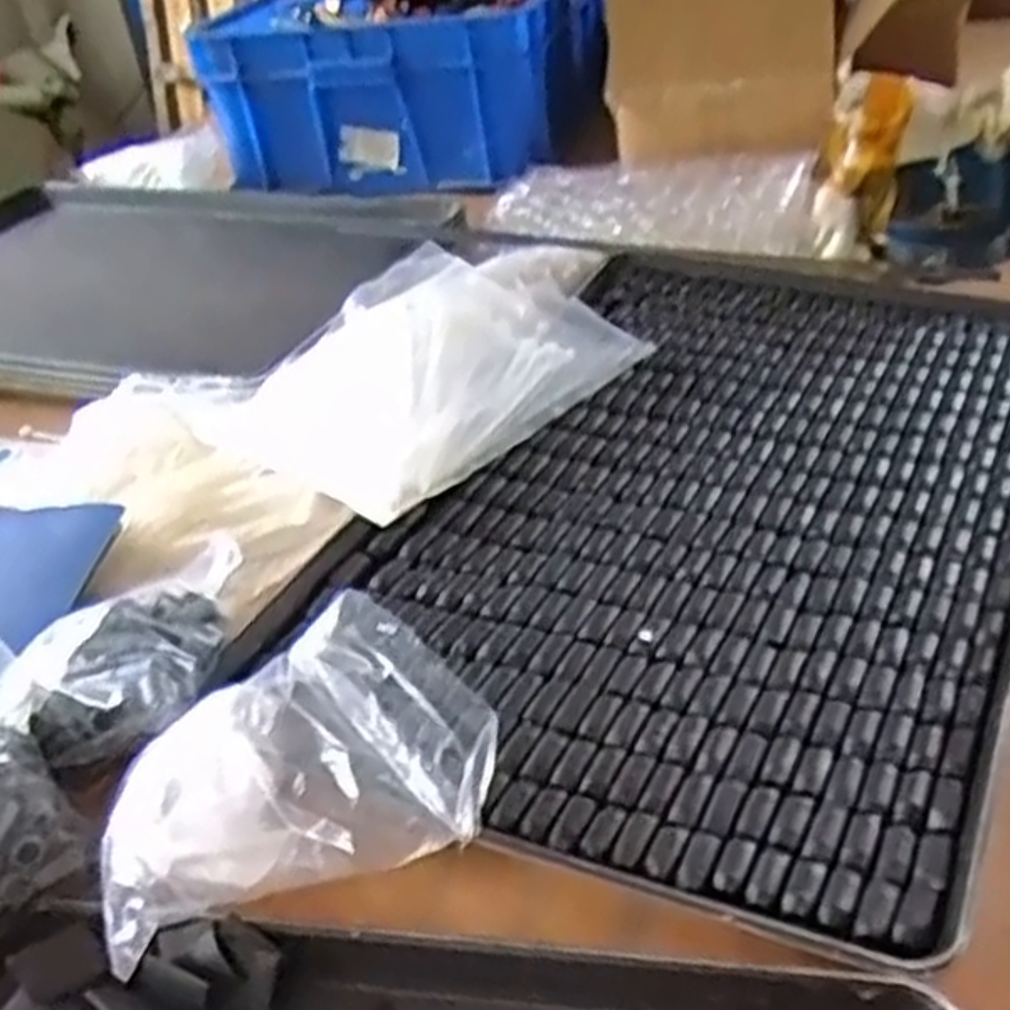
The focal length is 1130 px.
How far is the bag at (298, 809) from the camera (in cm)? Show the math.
Opposite edges: (100, 877), (496, 714)
Real size ≈ 19.0 cm
Apparent size = √((496 - 100)² + (877 - 714)²) = 428 px
Distance = focal length · real size / apparent size = 1130 · 19.0 / 428 = 50.2 cm
